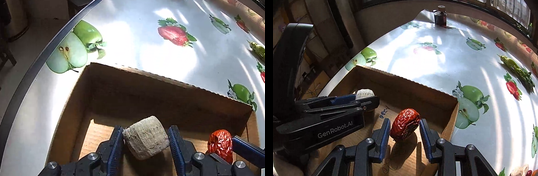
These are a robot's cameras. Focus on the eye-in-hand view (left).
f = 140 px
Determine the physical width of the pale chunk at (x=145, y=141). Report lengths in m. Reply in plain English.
The pale chunk at (x=145, y=141) is approximately 0.034 metres in width.

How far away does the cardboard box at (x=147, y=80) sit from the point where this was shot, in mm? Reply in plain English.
The cardboard box at (x=147, y=80) sits 130 millimetres from the camera.

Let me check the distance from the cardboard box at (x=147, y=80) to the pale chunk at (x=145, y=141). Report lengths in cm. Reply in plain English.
From the cardboard box at (x=147, y=80) to the pale chunk at (x=145, y=141) it is 5.5 centimetres.

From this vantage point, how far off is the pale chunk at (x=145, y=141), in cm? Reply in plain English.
The camera sees the pale chunk at (x=145, y=141) at a depth of 10.4 centimetres.

